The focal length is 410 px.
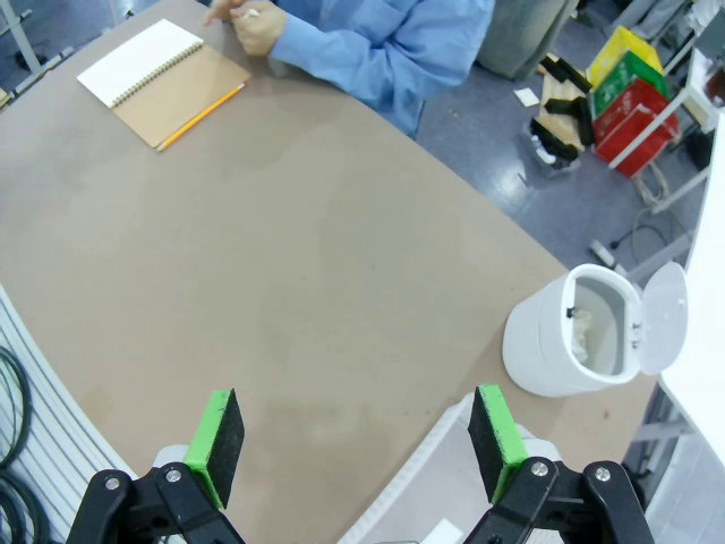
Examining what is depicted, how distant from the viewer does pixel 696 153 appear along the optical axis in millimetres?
2172

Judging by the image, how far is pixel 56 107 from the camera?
54.0 centimetres

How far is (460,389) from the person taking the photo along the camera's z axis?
0.49m

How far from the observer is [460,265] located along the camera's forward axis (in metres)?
0.55

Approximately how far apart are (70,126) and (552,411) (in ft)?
2.83

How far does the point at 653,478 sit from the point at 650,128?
1627 mm

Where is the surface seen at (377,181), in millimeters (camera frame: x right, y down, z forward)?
(20, -142, 572)

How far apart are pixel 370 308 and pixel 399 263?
7.3 cm

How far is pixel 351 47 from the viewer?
1.862ft

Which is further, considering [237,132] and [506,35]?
[506,35]

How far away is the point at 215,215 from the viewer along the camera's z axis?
20.34 inches

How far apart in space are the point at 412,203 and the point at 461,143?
1368 mm

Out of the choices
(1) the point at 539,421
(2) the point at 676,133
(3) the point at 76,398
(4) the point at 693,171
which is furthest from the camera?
(4) the point at 693,171

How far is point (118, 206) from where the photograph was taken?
499 mm

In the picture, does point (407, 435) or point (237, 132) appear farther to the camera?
point (237, 132)

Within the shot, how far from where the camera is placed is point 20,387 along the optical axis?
0.50m

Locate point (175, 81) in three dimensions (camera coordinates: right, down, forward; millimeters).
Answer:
(-316, -337, 585)
